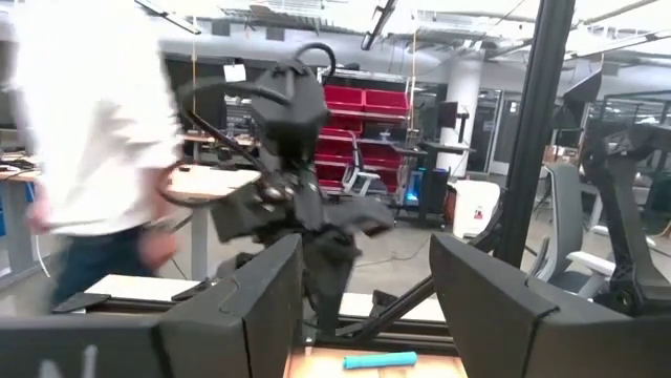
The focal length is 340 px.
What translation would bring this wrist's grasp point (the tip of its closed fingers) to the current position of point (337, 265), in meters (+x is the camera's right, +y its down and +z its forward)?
(-0.011, 0.045, 0.188)

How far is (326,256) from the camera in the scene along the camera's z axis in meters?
0.290

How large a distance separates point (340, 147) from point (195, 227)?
272.1 centimetres

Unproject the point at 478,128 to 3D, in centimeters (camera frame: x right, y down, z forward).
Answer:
(193.8, -87.1, 467.1)

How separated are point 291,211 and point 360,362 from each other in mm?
358

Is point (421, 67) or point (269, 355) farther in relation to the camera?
point (421, 67)

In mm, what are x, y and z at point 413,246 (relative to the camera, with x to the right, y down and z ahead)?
(790, 570, 3564)

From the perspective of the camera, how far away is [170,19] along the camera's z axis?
15.214 ft

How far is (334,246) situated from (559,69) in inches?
16.95

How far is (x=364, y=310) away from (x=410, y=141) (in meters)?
3.974

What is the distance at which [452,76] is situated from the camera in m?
4.844

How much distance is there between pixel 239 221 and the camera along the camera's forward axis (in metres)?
0.277

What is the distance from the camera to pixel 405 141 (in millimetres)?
4525

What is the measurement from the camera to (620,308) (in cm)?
58.0

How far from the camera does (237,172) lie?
231.3cm

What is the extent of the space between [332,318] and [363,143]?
4.349m

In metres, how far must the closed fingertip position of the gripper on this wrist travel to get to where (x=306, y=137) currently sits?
0.204

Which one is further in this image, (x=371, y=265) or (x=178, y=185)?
(x=371, y=265)

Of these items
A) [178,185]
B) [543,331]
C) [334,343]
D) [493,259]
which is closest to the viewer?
[543,331]

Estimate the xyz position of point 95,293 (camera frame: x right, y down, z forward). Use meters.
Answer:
(-0.453, 0.190, 0.628)

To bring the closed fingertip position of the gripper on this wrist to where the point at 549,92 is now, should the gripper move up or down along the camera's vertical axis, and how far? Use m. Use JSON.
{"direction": "up", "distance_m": 0.162}

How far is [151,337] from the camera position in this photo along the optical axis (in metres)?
0.036

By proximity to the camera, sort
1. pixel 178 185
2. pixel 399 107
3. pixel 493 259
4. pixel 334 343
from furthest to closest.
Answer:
1. pixel 399 107
2. pixel 178 185
3. pixel 334 343
4. pixel 493 259

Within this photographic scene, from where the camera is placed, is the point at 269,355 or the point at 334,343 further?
the point at 334,343

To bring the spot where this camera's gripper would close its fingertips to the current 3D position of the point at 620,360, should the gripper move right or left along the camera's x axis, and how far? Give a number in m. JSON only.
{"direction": "right", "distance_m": 0.027}

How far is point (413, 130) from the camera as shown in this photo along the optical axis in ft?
14.709

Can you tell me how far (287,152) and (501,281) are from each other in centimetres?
26.4
